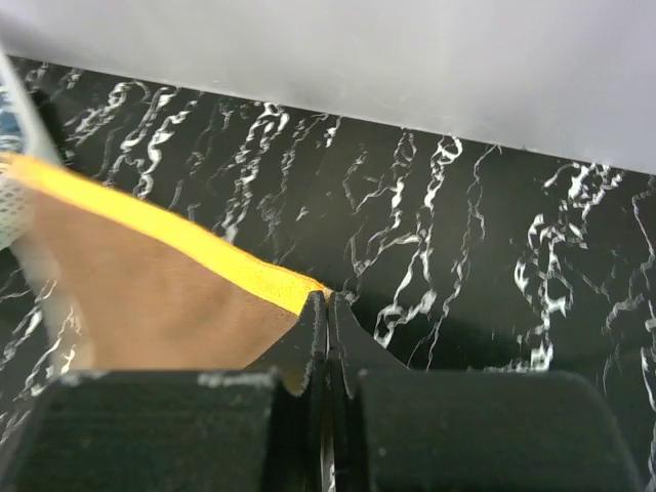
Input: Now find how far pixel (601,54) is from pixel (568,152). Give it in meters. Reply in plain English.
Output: The actual distance between pixel (568,152) and pixel (601,54) is close to 0.118 meters.
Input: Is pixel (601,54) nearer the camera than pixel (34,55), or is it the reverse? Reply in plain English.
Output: Comparing pixel (601,54) with pixel (34,55), the nearer to the camera is pixel (601,54).
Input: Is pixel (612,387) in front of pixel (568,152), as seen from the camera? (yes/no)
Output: Yes
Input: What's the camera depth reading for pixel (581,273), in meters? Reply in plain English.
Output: The distance between the lens and pixel (581,273) is 0.361 meters.
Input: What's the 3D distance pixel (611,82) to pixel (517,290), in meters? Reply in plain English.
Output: The actual distance between pixel (611,82) and pixel (517,290) is close to 0.184 meters.
